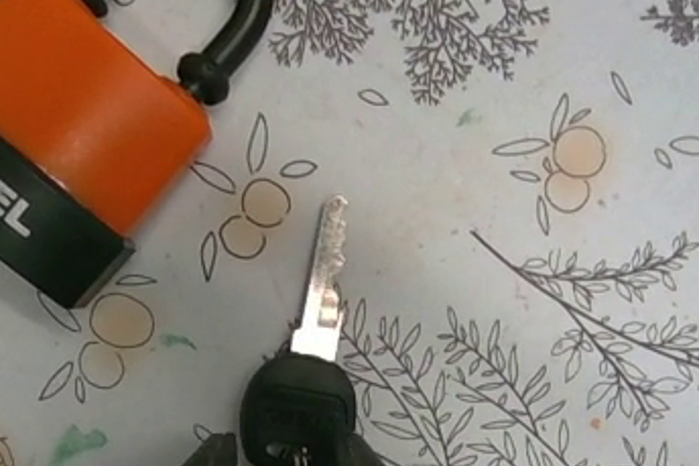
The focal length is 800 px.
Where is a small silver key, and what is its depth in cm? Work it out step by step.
Position in the image: (315, 336)
Edge pixels: (311, 355), (347, 206)
Size in the image = sqrt((347 - 311)^2 + (355 - 206)^2) = 153 px
True size ≈ 3.0 cm
Distance from the camera = focal length * true size / size in the image = 800 * 3.0 / 153 = 15.7 cm
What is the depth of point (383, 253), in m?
0.156
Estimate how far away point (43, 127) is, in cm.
13.2
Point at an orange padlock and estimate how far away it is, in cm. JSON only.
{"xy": [43, 137], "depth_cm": 13.2}
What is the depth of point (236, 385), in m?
0.160
